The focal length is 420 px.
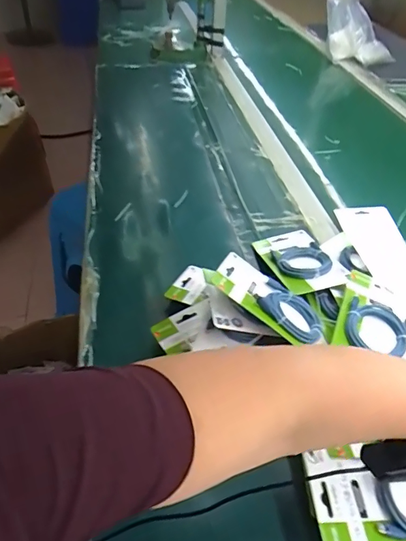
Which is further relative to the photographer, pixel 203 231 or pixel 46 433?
pixel 203 231

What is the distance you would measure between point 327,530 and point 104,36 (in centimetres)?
192.6

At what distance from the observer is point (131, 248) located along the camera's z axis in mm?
666

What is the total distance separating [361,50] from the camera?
1.538 metres

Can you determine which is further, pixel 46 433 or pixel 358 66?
pixel 358 66

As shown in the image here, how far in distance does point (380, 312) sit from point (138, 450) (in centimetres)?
42.0

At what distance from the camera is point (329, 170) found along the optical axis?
1.920m

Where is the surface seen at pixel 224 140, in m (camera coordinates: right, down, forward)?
(0.055, -0.326, 1.062)

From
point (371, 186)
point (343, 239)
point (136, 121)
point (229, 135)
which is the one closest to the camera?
point (343, 239)

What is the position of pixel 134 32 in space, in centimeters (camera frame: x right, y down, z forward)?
(-28.8, -100.5, 178.4)

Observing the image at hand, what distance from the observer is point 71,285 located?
4.240ft

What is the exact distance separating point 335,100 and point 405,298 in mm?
1315

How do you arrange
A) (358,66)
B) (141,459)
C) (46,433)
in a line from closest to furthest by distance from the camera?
1. (46,433)
2. (141,459)
3. (358,66)

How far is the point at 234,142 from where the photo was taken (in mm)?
1028

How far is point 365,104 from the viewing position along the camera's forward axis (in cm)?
164.0

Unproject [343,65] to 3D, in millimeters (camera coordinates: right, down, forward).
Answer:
(494, -724, 1492)

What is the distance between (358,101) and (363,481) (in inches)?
62.07

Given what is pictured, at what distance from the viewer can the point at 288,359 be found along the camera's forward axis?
285mm

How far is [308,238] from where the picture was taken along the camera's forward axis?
731 mm

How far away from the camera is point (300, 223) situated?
0.790 m

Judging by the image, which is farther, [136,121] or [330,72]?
[330,72]

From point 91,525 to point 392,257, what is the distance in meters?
0.630

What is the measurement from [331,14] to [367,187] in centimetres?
69.2
